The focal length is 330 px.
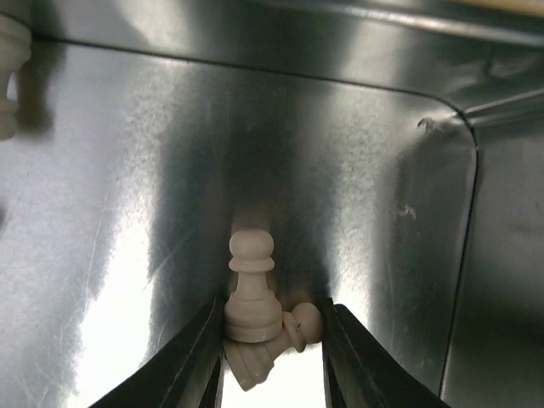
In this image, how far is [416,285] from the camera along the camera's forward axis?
103 millimetres

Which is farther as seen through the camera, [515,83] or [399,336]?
[399,336]

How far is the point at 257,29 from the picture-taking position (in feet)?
0.218

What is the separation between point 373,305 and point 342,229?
0.026 m

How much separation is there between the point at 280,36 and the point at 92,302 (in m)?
0.087

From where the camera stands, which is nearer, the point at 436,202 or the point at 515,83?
the point at 515,83

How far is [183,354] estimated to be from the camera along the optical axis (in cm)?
6.3

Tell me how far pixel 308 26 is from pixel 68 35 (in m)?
0.062

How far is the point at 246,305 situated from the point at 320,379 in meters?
0.037

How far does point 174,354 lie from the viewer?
0.062 m

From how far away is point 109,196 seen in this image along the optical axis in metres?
0.092

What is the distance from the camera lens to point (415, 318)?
0.105 meters

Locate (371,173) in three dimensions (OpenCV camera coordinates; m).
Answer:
(0.029, -0.009, 0.098)

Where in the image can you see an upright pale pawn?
(251, 285)

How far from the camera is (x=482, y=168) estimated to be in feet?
0.321

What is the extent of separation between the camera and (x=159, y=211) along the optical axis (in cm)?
9.3

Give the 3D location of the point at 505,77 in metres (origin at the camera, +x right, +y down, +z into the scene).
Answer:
(0.049, -0.027, 0.069)
